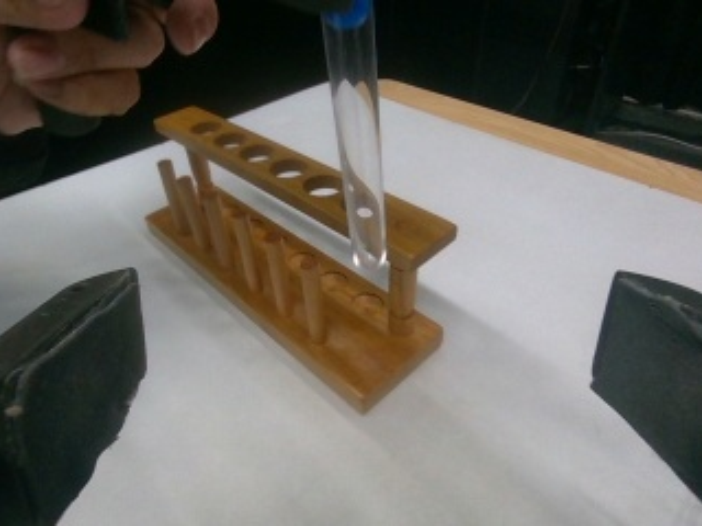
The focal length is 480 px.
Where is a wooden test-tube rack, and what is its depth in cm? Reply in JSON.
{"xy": [349, 327], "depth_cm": 27.5}
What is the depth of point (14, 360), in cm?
6.0
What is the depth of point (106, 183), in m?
0.46
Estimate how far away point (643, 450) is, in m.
0.22
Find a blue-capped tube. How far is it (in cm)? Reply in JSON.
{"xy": [349, 66], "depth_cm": 13.0}
